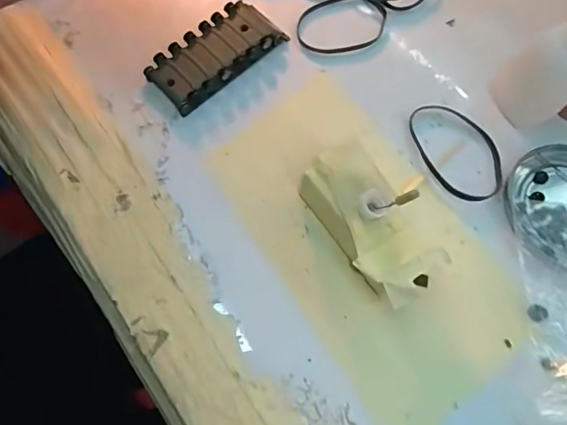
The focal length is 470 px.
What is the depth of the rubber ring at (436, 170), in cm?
30.0
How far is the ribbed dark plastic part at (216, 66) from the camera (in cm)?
32.7
